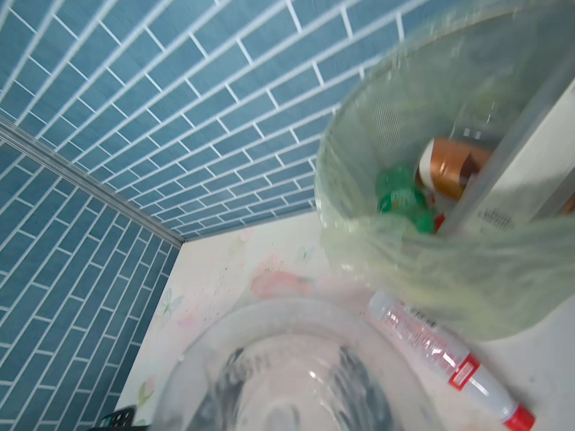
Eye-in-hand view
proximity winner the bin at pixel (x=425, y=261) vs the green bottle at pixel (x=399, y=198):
bin
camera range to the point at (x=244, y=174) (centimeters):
62
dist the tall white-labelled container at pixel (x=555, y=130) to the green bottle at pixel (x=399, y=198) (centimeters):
14
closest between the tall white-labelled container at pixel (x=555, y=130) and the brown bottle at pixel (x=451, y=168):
tall white-labelled container
